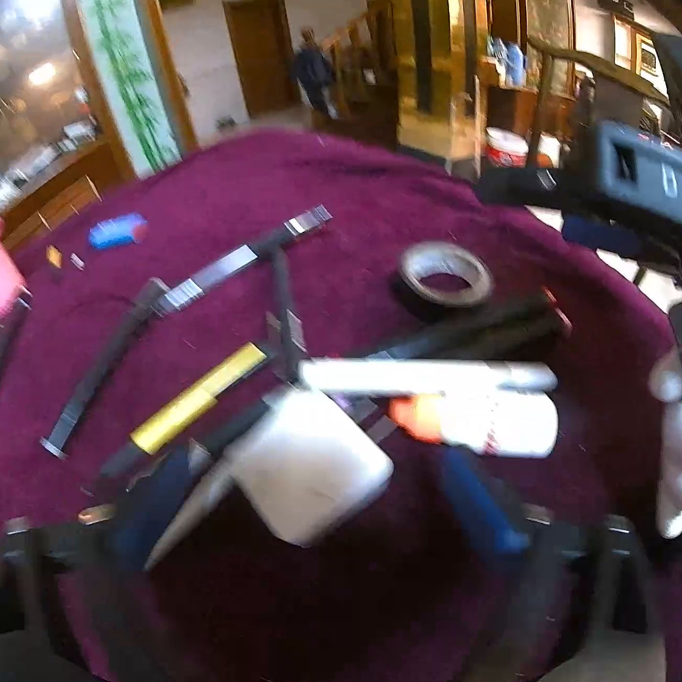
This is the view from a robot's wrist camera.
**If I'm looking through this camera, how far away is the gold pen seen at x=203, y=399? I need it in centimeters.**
16.3

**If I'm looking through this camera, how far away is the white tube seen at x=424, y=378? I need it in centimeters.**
13.7

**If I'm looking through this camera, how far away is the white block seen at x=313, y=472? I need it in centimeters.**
11.8

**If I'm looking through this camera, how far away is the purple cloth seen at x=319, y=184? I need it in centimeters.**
31.6

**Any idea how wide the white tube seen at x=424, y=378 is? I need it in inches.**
0.6

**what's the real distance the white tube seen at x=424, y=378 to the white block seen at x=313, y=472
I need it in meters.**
0.062

